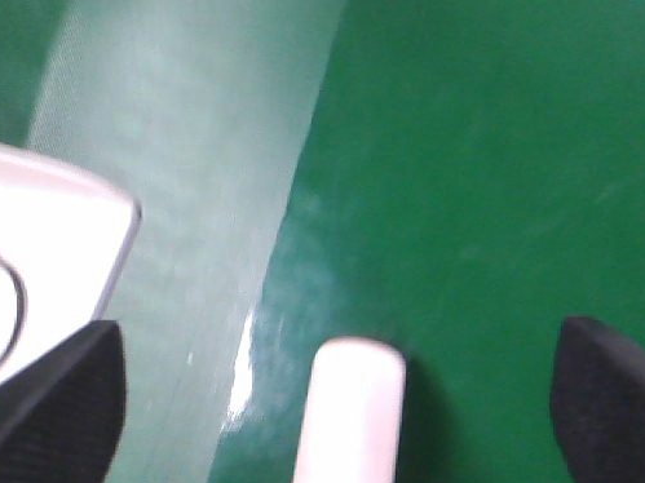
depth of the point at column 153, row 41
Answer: 37.1 cm
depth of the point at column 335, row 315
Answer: 32.5 cm
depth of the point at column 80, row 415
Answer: 9.2 cm
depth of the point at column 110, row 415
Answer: 8.9 cm
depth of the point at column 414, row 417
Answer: 31.0 cm
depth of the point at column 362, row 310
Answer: 32.4 cm
